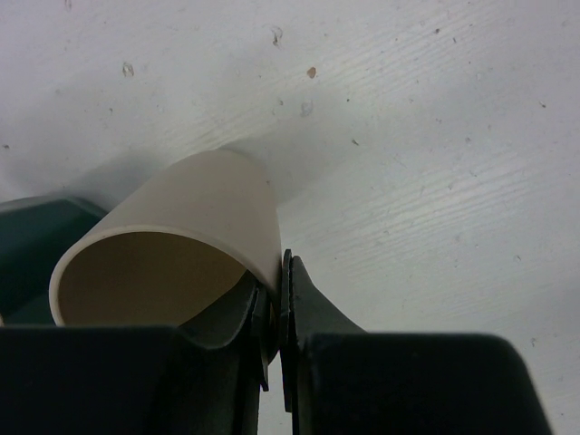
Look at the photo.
Prompt: Give me the range from the camera to the surface at <269, 275>. A rough figure will do.
Response: 5 in.

Prompt: Is the surface at <38, 304> further back in the scene than the surface at <106, 166>?
Response: no

Prompt: Give the depth of the surface at <240, 82> relative to the camera. A rough figure will do.
Response: Estimated at 8 in.

Prompt: distance from the surface at <269, 275> to the surface at <158, 77>? A rough figure will do.
Response: It's about 6 in.

Prompt: What's the camera depth reading for the surface at <263, 64>? A rough figure will do.
Response: Depth: 8 in.

Prompt: Give the depth of the surface at <143, 286> relative to the camera. A rough figure will do.
Response: Estimated at 6 in.

Prompt: Give me the range from the camera to the surface at <158, 77>. A rough figure will do.
Response: Around 8 in.

Prompt: Based on this photo, what's the distance between the surface at <240, 82> and the surface at <106, 166>? A rough figure will do.
Response: That's roughly 4 in.

